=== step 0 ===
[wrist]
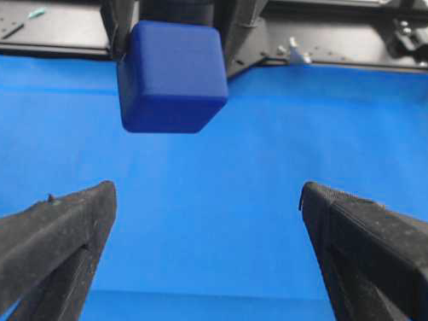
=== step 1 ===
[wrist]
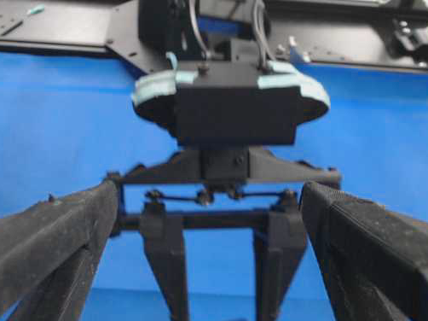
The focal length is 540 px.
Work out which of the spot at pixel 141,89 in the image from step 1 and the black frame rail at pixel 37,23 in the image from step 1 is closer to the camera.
The spot at pixel 141,89 in the image from step 1
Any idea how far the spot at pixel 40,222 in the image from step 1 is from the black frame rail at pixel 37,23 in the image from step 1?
659 mm
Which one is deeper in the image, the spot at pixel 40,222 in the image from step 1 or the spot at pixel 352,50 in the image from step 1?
The spot at pixel 352,50 in the image from step 1
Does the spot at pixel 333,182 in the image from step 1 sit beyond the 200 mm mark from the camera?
Yes
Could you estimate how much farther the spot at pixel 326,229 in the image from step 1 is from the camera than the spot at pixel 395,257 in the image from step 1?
41 mm
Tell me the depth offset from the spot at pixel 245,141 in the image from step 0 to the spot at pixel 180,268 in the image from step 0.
-123 mm
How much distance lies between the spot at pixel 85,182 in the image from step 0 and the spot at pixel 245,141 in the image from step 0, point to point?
176 mm
